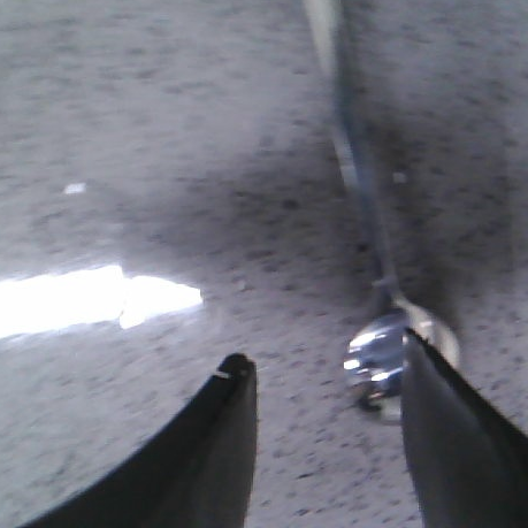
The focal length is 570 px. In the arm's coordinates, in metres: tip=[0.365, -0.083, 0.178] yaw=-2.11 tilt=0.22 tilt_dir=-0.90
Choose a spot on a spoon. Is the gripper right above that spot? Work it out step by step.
Spoon: pixel (375, 354)
Spot straight below the gripper: (317, 306)
Error right in the picture: about 0.018 m
Error up in the picture: about -0.017 m
Picture right, in the arm's axes = (cos(yaw), sin(yaw)) = (cos(-2.11), sin(-2.11)) = (-0.513, -0.858)
Picture up, in the arm's axes = (-sin(yaw), cos(yaw)) = (0.858, -0.513)
Move = error right * picture right + error up * picture up = 0.018 * (-0.513, -0.858) + (-0.017) * (0.858, -0.513) = (-0.024, -0.007) m
Target = tip + move = (0.365, -0.083) + (-0.024, -0.007) = (0.341, -0.090) m
Length of the move = sqrt((-0.024)^2 + (-0.007)^2) = 0.025 m
Lined up (within 0.02 m)? 0.025 >= 0.02, so no
